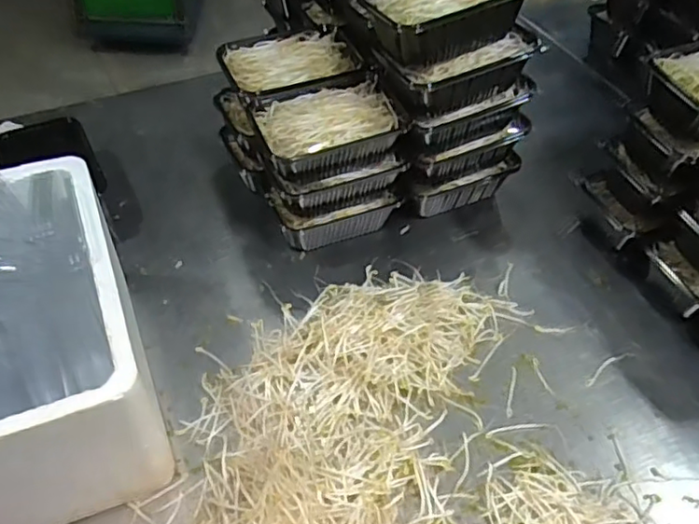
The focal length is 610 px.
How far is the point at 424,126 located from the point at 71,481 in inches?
21.46

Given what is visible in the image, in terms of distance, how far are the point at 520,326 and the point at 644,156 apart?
10.62 inches

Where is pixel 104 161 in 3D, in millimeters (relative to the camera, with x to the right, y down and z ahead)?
(-374, -153, 925)

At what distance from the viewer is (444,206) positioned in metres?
0.891

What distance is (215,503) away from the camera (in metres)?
0.606

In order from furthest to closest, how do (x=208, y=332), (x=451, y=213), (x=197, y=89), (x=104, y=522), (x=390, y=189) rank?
(x=197, y=89) > (x=451, y=213) > (x=390, y=189) > (x=208, y=332) > (x=104, y=522)

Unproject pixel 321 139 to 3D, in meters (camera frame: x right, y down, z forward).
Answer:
(-0.033, -0.142, 0.709)

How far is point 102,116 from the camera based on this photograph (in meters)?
1.048

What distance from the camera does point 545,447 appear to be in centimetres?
67.8

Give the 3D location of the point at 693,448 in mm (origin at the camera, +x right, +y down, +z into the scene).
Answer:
(378, 205, 688)

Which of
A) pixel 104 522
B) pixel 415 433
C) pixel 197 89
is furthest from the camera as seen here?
pixel 197 89

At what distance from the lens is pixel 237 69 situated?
0.795m

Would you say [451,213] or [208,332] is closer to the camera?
[208,332]

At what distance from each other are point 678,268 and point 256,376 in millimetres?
540

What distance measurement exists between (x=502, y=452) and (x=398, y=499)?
12.8 centimetres

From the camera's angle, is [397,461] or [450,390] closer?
[397,461]

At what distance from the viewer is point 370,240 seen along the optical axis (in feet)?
2.857

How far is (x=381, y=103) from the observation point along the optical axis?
0.764 meters

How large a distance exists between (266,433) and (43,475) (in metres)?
0.225

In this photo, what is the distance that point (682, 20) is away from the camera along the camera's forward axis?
41.91 inches

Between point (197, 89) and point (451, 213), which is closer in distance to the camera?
point (451, 213)

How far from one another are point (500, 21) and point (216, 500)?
0.603 meters

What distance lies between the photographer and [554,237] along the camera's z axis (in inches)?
35.32
